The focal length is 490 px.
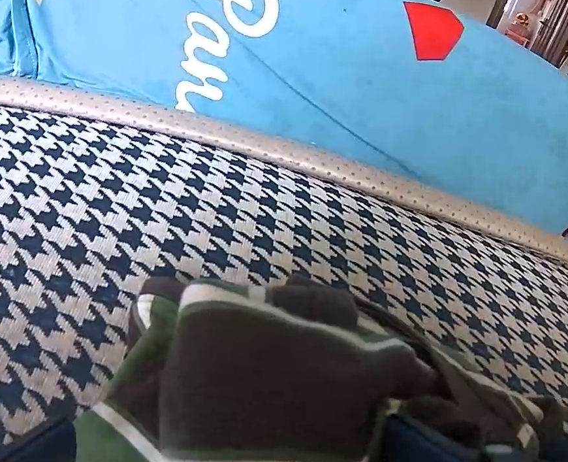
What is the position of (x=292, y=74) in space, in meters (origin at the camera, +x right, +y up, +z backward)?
(0.009, 0.132, -0.396)

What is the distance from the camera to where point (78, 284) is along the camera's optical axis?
0.757 ft

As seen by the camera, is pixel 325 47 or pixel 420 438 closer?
pixel 420 438

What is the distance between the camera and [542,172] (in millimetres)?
447

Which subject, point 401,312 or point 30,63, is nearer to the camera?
point 401,312

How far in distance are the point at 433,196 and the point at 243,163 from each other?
175mm

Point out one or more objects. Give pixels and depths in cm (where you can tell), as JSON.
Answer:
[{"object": "bright blue cover", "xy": [106, 7], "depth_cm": 35.5}, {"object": "bunched green-and-brown striped knit garment", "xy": [256, 379]}]

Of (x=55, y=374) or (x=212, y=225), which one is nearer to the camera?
(x=55, y=374)

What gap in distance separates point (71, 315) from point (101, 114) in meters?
0.199

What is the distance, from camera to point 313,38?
38.7 cm

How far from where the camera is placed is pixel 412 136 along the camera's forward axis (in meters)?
0.424

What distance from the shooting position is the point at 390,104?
1.353 feet

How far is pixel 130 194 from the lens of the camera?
295 mm

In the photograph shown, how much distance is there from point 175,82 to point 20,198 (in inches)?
6.88

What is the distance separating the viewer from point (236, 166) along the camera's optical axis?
14.22 inches

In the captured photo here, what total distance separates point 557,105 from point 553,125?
0.069ft

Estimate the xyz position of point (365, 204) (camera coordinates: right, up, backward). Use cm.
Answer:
(6.5, 2.1, -38.2)

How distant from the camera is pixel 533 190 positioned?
452 mm
